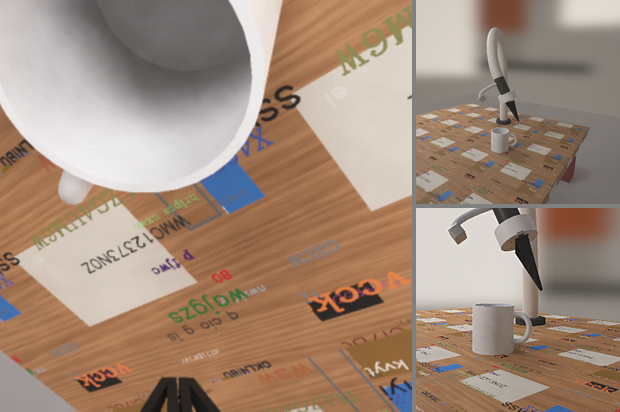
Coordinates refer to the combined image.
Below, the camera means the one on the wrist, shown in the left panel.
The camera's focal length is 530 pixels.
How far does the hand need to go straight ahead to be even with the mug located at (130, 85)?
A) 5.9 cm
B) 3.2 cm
A) 5.9 cm
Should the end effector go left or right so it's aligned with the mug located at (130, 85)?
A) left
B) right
A) left
